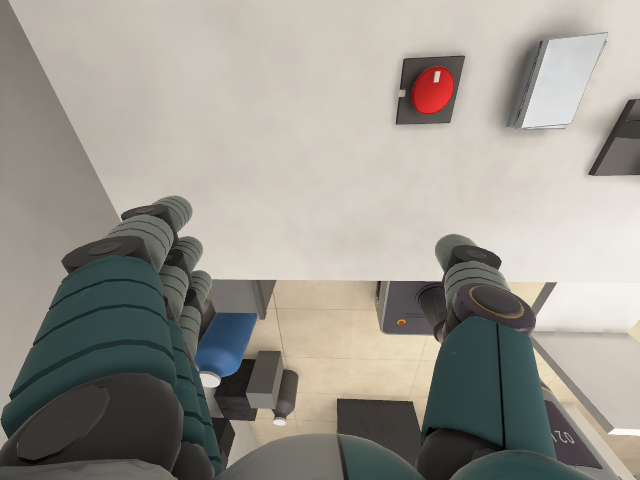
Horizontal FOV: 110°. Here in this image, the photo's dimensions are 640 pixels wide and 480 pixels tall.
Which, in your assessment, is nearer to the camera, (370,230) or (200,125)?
(200,125)

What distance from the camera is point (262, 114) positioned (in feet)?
1.313

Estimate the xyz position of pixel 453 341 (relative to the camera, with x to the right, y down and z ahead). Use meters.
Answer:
(0.061, 0.047, 0.103)

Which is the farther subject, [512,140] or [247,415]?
[247,415]

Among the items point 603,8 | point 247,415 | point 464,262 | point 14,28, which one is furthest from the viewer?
point 247,415

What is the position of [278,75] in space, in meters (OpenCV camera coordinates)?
(-0.068, -0.271, 0.371)

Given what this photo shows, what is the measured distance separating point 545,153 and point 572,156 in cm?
5.0

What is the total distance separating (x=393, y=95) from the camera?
37.7 cm

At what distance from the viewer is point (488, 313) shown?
0.110 meters

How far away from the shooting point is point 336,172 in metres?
0.443

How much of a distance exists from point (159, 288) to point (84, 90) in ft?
1.775

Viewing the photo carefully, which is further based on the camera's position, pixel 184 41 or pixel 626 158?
pixel 626 158

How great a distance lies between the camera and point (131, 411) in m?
0.046

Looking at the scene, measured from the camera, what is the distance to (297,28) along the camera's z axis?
341 mm

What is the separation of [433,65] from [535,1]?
144mm

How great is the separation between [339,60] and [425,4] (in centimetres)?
13.5

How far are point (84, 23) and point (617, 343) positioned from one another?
1.968 metres

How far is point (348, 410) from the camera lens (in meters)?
2.239

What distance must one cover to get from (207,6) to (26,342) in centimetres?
112.2

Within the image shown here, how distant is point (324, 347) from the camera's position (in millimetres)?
1940

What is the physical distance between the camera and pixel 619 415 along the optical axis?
0.764 m

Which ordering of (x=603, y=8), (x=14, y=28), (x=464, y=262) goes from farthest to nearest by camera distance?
(x=14, y=28) > (x=603, y=8) > (x=464, y=262)

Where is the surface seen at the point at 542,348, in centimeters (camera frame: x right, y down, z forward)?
(97.6, 47.6, 98.7)
